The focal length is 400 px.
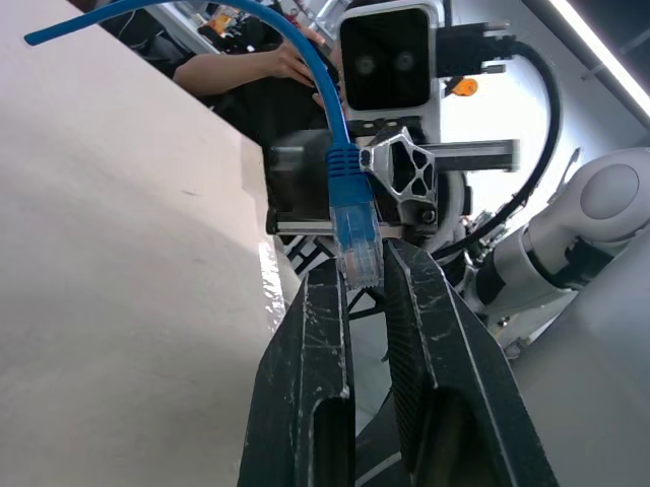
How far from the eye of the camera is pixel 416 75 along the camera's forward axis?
0.167 meters

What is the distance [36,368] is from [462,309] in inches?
7.39

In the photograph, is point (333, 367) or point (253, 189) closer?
point (333, 367)

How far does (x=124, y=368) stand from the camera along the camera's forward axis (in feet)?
0.669

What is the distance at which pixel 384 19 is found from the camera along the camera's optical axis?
0.528 feet

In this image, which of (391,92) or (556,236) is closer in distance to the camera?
(391,92)

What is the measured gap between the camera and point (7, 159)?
249mm

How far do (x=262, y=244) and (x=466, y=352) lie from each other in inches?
14.72

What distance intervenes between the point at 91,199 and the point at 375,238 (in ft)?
0.842

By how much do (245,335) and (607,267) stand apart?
24.4 cm

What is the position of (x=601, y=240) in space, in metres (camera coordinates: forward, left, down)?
(0.267, -0.186, -0.003)

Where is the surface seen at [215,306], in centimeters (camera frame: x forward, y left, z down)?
(29.5, 8.0, 4.6)

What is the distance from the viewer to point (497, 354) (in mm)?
63

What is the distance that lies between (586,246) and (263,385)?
11.45 inches

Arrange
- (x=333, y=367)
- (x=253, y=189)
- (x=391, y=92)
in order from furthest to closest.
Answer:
(x=253, y=189) > (x=391, y=92) > (x=333, y=367)

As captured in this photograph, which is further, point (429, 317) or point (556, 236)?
point (556, 236)

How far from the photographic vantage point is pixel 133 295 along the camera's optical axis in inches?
9.63

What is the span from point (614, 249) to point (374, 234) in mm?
248

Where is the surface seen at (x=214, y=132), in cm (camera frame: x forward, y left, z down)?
(56.3, 15.5, -15.9)

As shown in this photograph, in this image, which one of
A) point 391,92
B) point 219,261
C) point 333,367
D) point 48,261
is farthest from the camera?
point 219,261

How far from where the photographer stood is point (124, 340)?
0.217 m

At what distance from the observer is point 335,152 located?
0.108m

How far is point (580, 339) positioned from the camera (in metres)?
0.226
